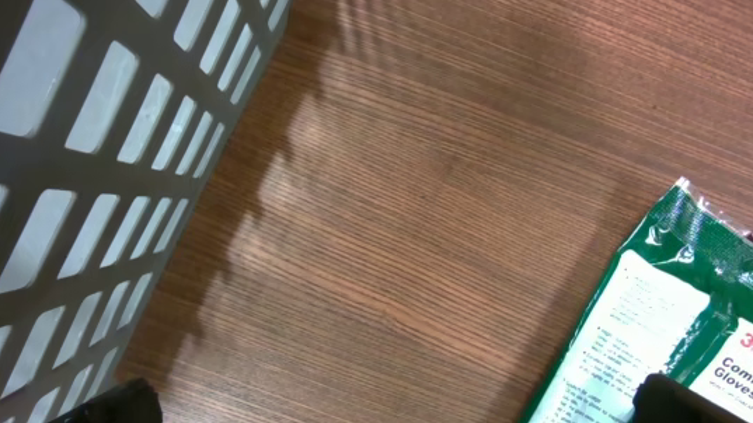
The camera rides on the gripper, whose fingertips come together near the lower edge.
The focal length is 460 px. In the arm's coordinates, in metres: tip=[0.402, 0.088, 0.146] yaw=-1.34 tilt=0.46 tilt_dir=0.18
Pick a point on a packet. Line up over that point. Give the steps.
Packet: at (707, 313)
Where the gripper would land: (389, 304)
Error right in the image: about 0.172 m
Error up in the image: about -0.001 m
Image right, in the arm's axes = (cos(yaw), sin(yaw)) = (cos(-1.34), sin(-1.34)) = (0.229, -0.973)
Image up, in the arm's axes = (-sin(yaw), cos(yaw)) = (0.973, 0.229)
Move = error right * image right + error up * image up = 0.172 * (0.229, -0.973) + (-0.001) * (0.973, 0.229) = (0.038, -0.168) m
New position = tip + move = (0.402, 0.088) + (0.038, -0.168) = (0.440, -0.080) m
Distance to move = sqrt(0.038^2 + (-0.168)^2) = 0.172 m
Already lined up (within 0.02 m)? 0.172 >= 0.02, so no
